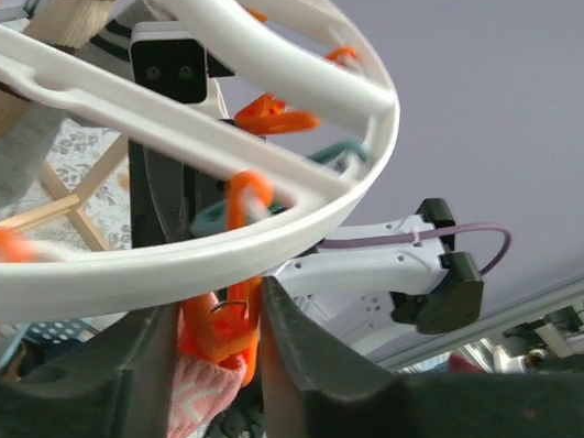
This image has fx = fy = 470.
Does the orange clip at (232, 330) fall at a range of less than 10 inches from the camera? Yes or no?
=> Yes
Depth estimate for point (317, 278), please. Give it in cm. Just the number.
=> 41.9
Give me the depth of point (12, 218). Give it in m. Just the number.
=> 0.578
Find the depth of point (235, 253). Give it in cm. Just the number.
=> 11.4
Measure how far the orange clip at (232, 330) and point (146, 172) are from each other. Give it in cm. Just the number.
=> 13.3
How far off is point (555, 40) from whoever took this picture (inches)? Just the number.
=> 27.9
